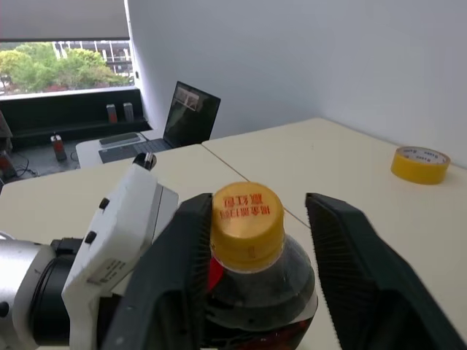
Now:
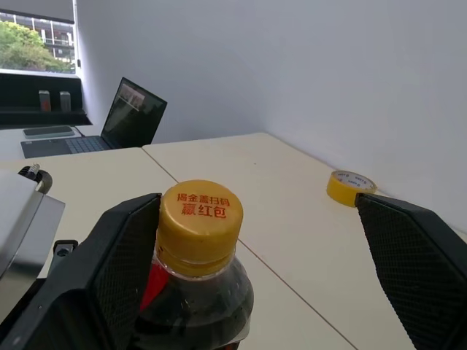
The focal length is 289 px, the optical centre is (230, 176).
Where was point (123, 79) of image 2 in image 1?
[178, 82]
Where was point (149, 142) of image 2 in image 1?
[208, 138]
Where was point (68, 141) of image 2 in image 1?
[136, 146]
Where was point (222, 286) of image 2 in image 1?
moved
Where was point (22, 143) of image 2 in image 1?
[99, 151]
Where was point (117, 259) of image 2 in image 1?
on the gripper
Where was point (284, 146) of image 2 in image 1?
[341, 128]
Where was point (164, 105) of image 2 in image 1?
[218, 102]
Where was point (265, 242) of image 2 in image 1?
hidden
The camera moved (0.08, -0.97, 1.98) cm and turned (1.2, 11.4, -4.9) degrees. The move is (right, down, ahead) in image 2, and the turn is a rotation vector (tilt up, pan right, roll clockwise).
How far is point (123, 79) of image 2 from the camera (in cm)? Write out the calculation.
Match in image 1: (178, 82)
Lens distortion: small
Without the rotation = (178, 82) rotated by (-1.2, -11.4, 4.9) degrees = (125, 77)
Disparity in x = 125 - 123 = 2 px, too small to triangulate
Depth by eye ≈ 100.3 cm
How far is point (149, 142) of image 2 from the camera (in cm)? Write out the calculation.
Match in image 1: (208, 138)
Lens distortion: small
Without the rotation = (208, 138) rotated by (-1.2, -11.4, 4.9) degrees = (152, 139)
Disparity in x = 152 - 149 = 3 px, too small to triangulate
Depth by eye ≈ 85.7 cm
